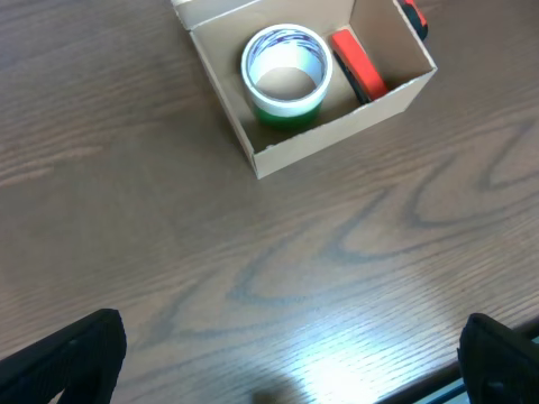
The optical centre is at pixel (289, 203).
With the camera at the origin and axes x right, y up, z backward, what are the coordinates of the white tape roll in inches?
(-0.2, 6.6, -15.3)
